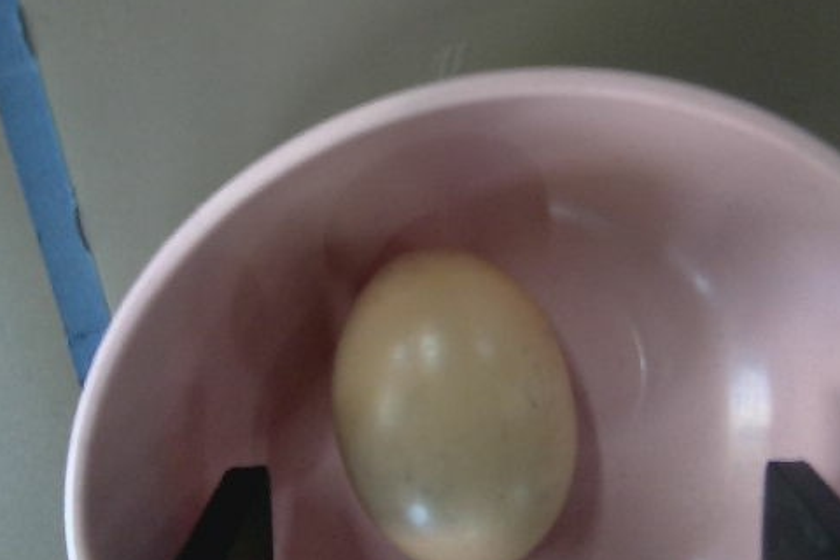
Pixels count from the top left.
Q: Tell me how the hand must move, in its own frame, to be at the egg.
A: Left 0.5 inches, up 0.9 inches, back 0.7 inches
